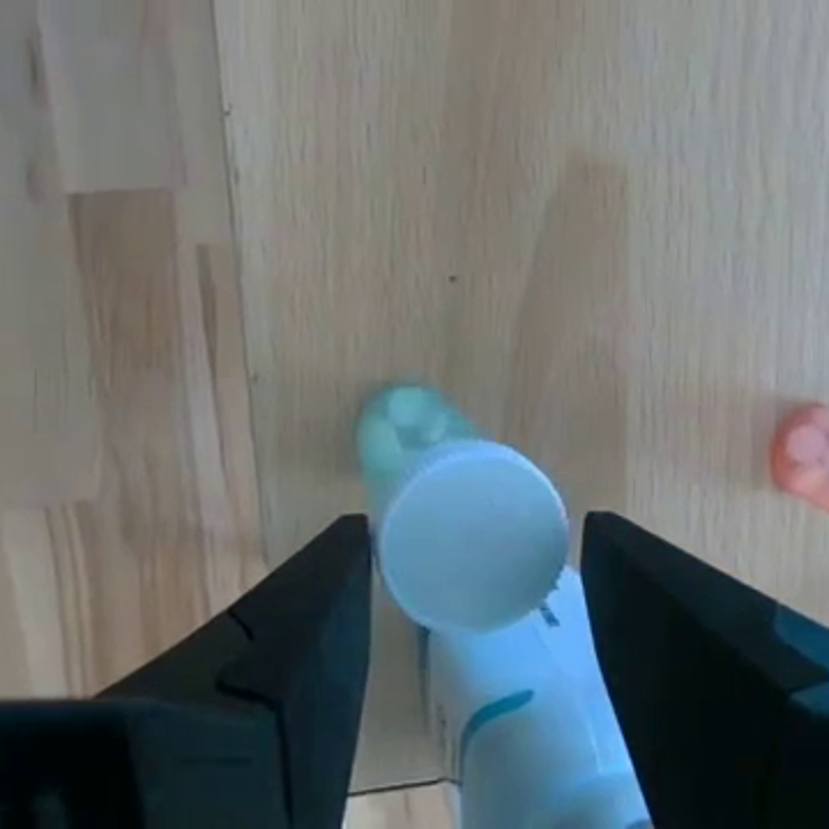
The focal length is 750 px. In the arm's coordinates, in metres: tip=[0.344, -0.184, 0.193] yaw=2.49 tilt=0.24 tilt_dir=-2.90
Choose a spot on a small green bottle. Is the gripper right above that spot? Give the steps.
Small green bottle: at (404, 427)
Going straight down, the gripper lands at: (490, 542)
Error right in the image: about -0.006 m
Error up in the image: about 0.010 m
Image right, in the arm's axes = (cos(yaw), sin(yaw)) = (cos(2.49), sin(2.49)) = (-0.795, 0.606)
Image up, in the arm's axes = (-sin(yaw), cos(yaw)) = (-0.606, -0.795)
Move = error right * image right + error up * image up = -0.006 * (-0.795, 0.606) + 0.010 * (-0.606, -0.795) = (-0.001, -0.012) m
New position = tip + move = (0.344, -0.184) + (-0.001, -0.012) = (0.343, -0.196) m
Distance to move = sqrt((-0.001)^2 + (-0.012)^2) = 0.012 m
Lined up (within 0.02 m)? 0.012 < 0.02, so yes
